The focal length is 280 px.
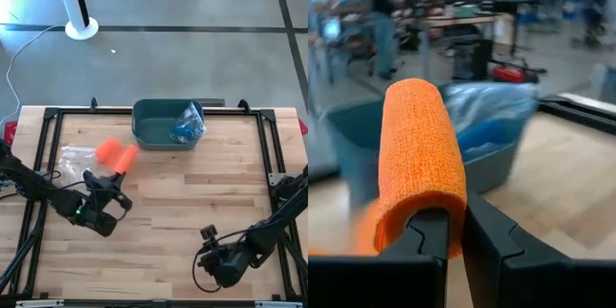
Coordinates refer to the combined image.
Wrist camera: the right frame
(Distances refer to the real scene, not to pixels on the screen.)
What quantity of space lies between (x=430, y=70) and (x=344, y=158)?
3960 millimetres

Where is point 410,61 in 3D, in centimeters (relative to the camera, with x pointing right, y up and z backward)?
(-89.4, 159.2, -468.3)

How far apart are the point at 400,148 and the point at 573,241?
302 millimetres

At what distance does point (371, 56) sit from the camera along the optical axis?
173.32 inches

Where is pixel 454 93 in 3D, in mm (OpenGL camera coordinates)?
(-14, 104, -480)

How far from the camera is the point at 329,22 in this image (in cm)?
396.7

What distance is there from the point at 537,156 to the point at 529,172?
0.060 m

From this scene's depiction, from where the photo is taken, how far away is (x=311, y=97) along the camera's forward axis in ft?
10.691

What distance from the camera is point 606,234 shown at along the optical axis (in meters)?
0.357

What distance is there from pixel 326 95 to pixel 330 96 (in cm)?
8.0

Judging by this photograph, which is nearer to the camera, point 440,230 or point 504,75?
point 440,230

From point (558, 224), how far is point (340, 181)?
320 mm

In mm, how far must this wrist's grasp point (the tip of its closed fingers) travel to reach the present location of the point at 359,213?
287

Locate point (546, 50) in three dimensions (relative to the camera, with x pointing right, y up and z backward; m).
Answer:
(1.459, 1.815, -5.106)

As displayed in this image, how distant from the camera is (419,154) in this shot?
10.0 centimetres

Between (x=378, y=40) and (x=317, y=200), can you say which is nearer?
(x=317, y=200)

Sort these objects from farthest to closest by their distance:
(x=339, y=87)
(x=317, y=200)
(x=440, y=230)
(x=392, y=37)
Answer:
(x=392, y=37) → (x=339, y=87) → (x=317, y=200) → (x=440, y=230)

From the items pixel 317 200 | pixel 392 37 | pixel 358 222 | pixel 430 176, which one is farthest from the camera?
pixel 392 37

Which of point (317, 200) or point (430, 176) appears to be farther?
point (317, 200)

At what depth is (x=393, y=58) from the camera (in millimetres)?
4344

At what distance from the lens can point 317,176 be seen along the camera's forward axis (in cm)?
41.9

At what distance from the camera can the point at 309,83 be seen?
322.3cm

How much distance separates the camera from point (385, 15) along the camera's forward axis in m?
4.050

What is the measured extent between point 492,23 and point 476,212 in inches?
168.70

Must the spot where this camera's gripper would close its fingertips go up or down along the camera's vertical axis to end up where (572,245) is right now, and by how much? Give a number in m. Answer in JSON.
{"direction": "down", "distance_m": 0.086}

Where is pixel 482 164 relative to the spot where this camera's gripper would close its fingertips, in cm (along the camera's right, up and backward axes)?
(3.0, 0.6, -26.2)

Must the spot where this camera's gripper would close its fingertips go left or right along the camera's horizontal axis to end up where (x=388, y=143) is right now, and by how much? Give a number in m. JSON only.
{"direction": "left", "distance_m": 0.026}
